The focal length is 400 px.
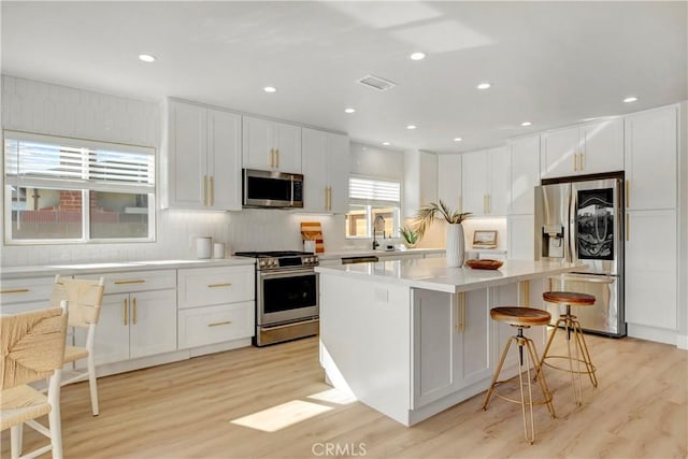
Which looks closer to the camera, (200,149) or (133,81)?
(133,81)

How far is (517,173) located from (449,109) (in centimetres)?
175

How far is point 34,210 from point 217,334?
1918mm

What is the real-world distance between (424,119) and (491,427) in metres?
3.27

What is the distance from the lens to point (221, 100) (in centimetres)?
390

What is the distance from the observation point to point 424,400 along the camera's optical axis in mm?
2418

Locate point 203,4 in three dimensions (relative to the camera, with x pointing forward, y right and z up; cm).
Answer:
(223, -78, 126)

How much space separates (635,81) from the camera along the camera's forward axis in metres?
3.37

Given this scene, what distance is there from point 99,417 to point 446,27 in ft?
10.8

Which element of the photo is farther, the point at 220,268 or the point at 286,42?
the point at 220,268

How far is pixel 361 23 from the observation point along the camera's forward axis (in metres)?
2.44

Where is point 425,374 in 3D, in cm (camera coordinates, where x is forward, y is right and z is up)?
(242, 49, -88)

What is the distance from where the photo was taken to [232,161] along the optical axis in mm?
4227

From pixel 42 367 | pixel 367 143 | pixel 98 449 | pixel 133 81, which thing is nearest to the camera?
pixel 42 367

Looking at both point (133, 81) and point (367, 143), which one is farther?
point (367, 143)

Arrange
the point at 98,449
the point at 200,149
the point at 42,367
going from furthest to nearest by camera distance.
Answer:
the point at 200,149 → the point at 98,449 → the point at 42,367

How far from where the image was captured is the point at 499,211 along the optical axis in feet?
19.9

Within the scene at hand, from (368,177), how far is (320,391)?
12.0 ft

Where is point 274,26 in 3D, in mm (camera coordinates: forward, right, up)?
(2473, -429, 1257)

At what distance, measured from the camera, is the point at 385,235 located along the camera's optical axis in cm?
618

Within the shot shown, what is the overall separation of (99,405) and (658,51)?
15.1ft

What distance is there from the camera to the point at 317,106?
4102 mm

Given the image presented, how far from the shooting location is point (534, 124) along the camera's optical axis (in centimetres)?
470
